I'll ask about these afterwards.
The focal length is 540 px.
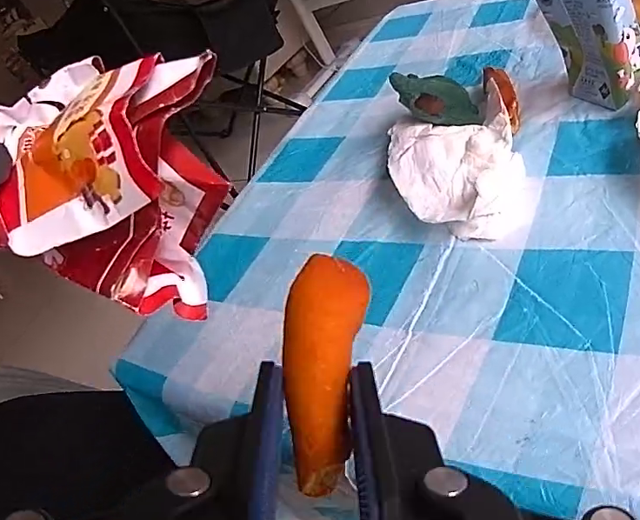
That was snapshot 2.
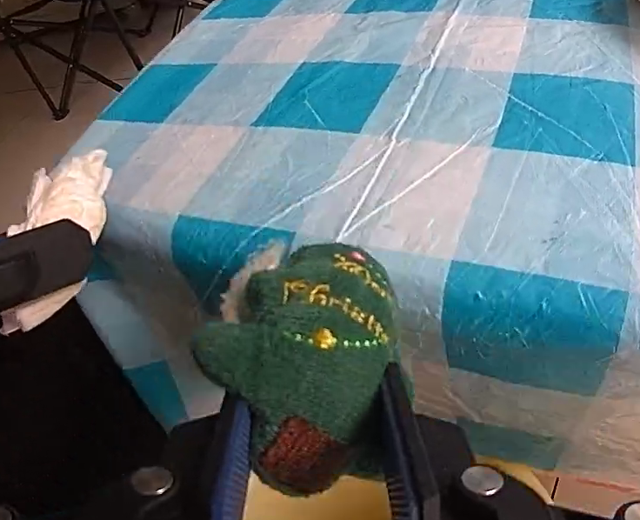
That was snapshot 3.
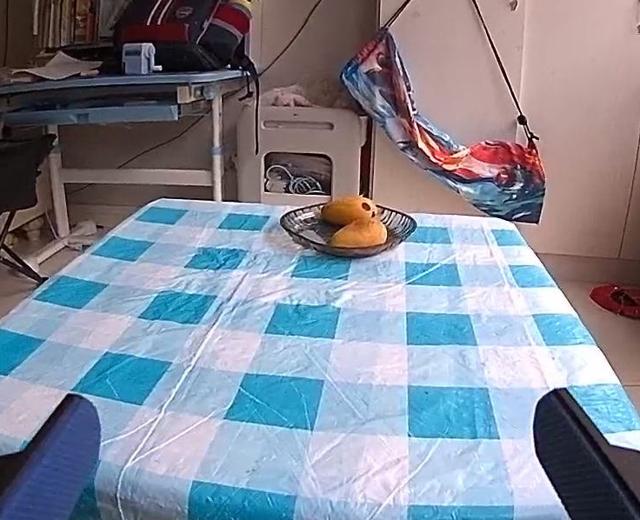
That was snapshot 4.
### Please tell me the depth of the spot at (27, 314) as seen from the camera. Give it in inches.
16.0 inches

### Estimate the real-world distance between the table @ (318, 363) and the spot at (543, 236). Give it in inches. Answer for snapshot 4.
51.2 inches

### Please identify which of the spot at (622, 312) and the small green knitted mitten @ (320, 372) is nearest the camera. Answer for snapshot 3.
the small green knitted mitten @ (320, 372)

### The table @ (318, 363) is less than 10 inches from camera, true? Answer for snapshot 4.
no

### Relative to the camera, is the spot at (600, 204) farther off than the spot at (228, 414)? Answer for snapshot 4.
yes

